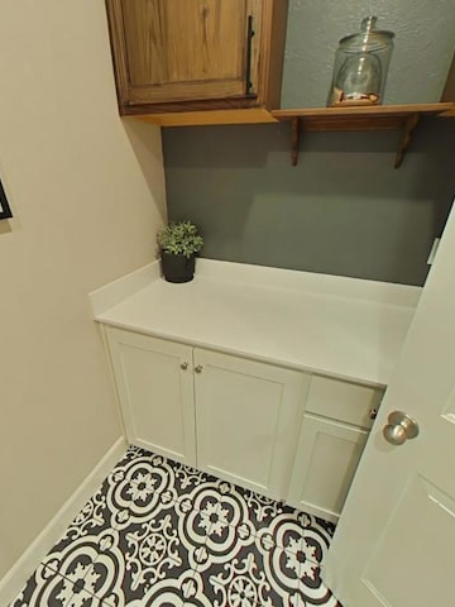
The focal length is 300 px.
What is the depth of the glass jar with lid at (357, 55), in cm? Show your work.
Edge pixels: (371, 15), (353, 105)
Actual size: about 30.2 cm
Size in pixels = sqrt((371 - 353)^2 + (105 - 15)^2) = 92 px
Depth = focal length * actual size / size in pixels = 300 * 30.2 / 92 = 98.5 cm
